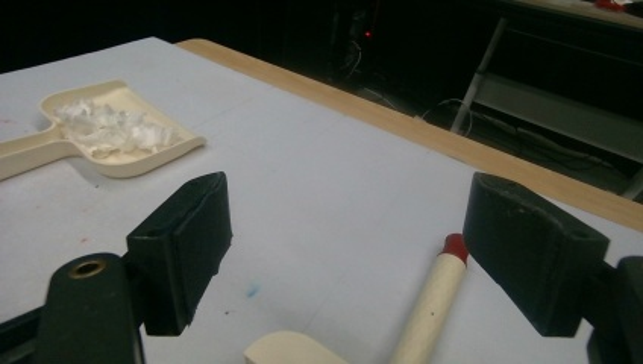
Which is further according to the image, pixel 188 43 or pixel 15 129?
pixel 188 43

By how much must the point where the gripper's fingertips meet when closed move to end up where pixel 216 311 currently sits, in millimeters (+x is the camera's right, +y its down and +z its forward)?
(-79, 81, 108)

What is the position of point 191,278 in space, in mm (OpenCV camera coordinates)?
(-28, 21, 72)

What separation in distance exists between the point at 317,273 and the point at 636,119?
5.245 ft

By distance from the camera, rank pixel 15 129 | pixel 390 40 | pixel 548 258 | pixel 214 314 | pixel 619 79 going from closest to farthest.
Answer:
pixel 548 258 < pixel 214 314 < pixel 15 129 < pixel 619 79 < pixel 390 40

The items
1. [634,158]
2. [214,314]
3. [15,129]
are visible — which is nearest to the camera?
[214,314]

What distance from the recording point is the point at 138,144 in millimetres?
327

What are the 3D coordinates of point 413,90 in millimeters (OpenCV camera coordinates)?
(506, -501, 1803)

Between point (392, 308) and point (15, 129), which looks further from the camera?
point (15, 129)

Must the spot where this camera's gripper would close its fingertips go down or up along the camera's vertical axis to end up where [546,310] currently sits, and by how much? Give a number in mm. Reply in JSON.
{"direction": "down", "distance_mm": 20}

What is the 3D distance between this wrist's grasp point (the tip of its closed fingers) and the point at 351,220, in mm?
188

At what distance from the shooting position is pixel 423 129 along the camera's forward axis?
0.468 meters

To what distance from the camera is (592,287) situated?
6.4 centimetres

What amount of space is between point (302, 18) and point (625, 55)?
1.286 meters

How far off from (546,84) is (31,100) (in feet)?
5.372

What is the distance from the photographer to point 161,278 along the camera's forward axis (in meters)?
0.065

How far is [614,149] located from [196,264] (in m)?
1.775

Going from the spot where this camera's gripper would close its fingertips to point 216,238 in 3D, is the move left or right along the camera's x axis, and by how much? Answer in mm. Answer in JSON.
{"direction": "left", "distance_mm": 37}

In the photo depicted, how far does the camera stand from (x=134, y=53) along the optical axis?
51.7cm

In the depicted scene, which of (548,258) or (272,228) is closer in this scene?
(548,258)

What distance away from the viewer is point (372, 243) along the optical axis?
0.280m

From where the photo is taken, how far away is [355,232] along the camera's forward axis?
0.287 meters

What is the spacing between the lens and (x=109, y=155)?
329mm

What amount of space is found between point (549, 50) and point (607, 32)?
576 millimetres

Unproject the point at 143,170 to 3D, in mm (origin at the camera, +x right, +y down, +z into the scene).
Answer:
(-169, -11, 313)

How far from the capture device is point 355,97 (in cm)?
52.0

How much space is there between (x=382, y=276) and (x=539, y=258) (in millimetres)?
194
